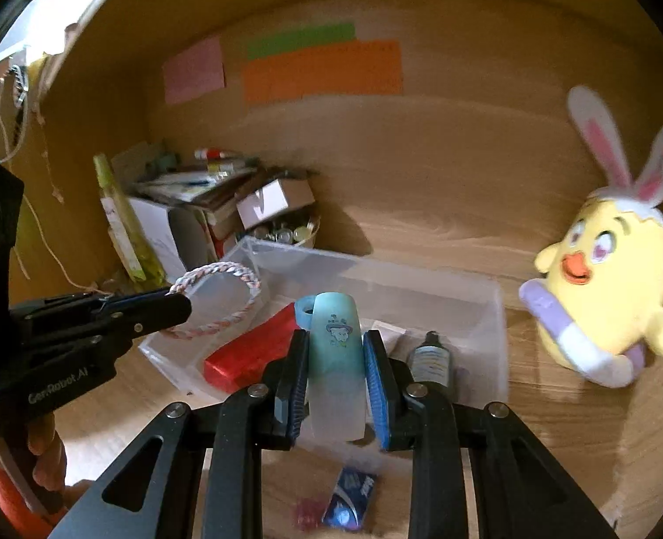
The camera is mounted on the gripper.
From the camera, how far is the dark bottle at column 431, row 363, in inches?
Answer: 7.0
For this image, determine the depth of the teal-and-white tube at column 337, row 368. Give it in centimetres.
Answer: 10.8
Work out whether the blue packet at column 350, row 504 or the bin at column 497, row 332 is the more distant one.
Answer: bin
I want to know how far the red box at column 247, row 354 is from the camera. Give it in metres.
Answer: 0.220
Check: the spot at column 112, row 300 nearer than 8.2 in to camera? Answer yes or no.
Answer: yes
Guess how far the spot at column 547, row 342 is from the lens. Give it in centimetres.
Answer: 18.6
